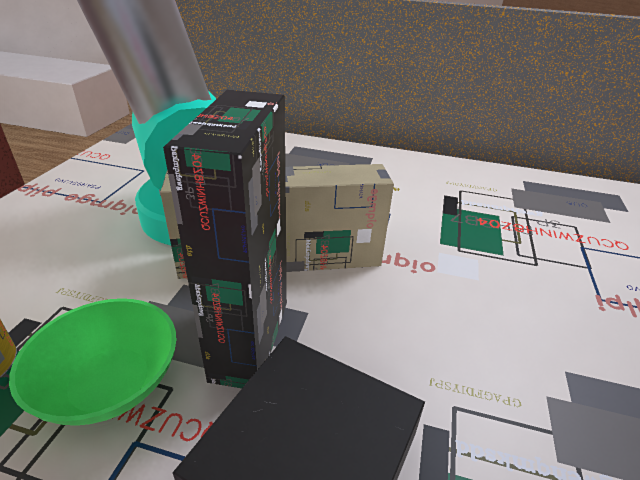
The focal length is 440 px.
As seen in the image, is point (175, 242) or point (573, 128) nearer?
point (175, 242)

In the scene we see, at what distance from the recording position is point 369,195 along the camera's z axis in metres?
0.366

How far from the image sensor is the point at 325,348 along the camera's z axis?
1.092 ft

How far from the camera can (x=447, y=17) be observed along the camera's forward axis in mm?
553

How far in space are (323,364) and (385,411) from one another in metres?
0.048

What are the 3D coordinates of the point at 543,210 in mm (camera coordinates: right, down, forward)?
(262, -35, 511)

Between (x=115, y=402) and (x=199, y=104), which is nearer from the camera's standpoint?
(x=115, y=402)

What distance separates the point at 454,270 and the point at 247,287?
0.240 meters

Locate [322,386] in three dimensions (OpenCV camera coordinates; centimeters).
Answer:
(0.2, 8.8, 26.2)

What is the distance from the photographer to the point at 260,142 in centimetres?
22.5

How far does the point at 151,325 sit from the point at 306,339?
11.6cm

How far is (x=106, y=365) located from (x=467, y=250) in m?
0.338

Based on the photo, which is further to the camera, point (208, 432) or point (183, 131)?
point (208, 432)

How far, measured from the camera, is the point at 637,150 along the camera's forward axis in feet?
1.905

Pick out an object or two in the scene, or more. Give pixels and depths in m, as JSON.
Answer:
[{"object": "box", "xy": [233, 228], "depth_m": 0.221}]

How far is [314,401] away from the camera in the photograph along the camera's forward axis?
25.4 centimetres

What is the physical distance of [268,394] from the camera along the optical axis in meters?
0.256

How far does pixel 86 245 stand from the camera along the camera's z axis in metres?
0.425
